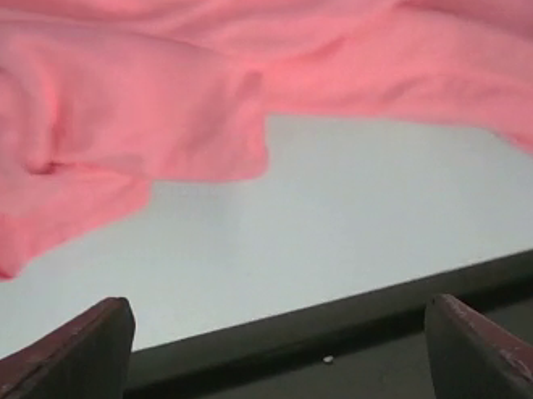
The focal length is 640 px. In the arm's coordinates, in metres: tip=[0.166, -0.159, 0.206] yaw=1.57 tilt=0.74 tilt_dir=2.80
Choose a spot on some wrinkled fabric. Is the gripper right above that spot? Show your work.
Wrinkled fabric: at (75, 25)
Going straight down, the gripper lands at: (163, 191)
Offset right in the picture ≈ -0.039 m
Offset up in the picture ≈ 0.081 m
Picture right, in the arm's axes = (cos(yaw), sin(yaw)) = (cos(1.57), sin(1.57)) = (0.001, 1.000)
Picture up, in the arm's axes = (-sin(yaw), cos(yaw)) = (-1.000, 0.001)
Move = offset right × picture right + offset up × picture up = -0.039 × (0.001, 1.000) + 0.081 × (-1.000, 0.001) = (-0.081, -0.039) m
Target = tip + move = (0.166, -0.159) + (-0.081, -0.039) = (0.085, -0.198) m
Length of the move = √((-0.081)² + (-0.039)²) = 0.090 m
Lined up (within 0.02 m)? 0.090 ≥ 0.02, so no
